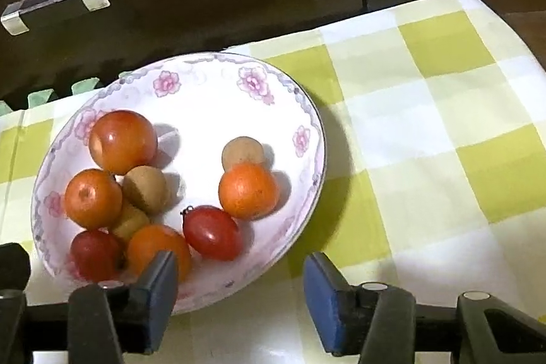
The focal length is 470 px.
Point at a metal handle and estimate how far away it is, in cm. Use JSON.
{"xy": [57, 4], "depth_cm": 31.3}
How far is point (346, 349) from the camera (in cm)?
9.7
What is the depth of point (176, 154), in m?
0.305
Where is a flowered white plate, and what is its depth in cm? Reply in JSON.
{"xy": [208, 98], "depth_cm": 31.9}
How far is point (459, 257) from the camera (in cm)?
22.3
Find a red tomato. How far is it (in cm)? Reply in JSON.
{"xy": [211, 232], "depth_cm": 23.9}
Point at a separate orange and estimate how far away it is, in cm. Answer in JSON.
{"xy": [247, 193], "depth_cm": 24.3}
